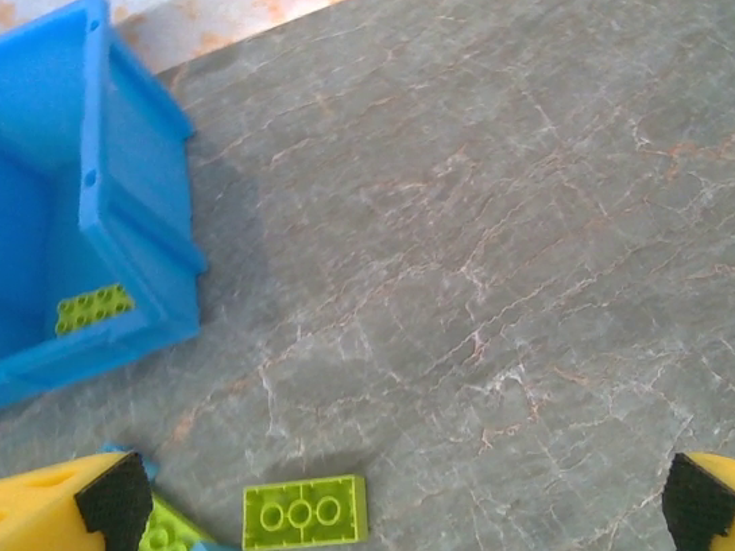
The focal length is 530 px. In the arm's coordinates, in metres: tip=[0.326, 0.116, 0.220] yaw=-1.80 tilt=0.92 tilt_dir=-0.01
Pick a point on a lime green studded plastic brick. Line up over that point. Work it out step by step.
Lime green studded plastic brick: pixel (314, 512)
Spot straight below the gripper: (514, 509)
Error right in the picture ≈ -0.101 m
Error up in the picture ≈ -0.001 m
Picture right, in the arm's axes = (cos(yaw), sin(yaw)) = (cos(-1.80), sin(-1.80)) = (-0.227, -0.974)
Picture up, in the arm's axes = (-sin(yaw), cos(yaw)) = (0.974, -0.227)
Move = error right × picture right + error up × picture up = -0.101 × (-0.227, -0.974) + (-0.001) × (0.974, -0.227) = (0.022, 0.099) m
Target = tip + move = (0.326, 0.116) + (0.022, 0.099) = (0.348, 0.215) m
Distance to move = √(0.022² + 0.099²) = 0.101 m
Lined up already (within 0.02 m)? 0.101 ≥ 0.02, so no
